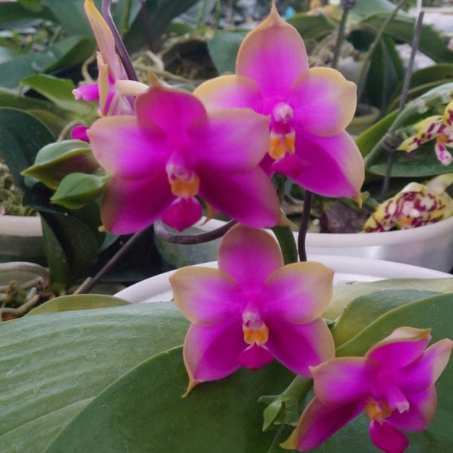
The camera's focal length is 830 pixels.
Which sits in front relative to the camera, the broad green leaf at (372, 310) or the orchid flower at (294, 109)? orchid flower
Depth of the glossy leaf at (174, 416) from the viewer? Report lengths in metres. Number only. 0.295
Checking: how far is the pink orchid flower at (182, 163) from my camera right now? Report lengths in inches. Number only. 10.1
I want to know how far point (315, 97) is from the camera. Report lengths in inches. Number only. 10.8
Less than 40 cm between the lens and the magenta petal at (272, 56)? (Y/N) Y
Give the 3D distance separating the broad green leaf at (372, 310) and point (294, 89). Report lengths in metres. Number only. 0.108
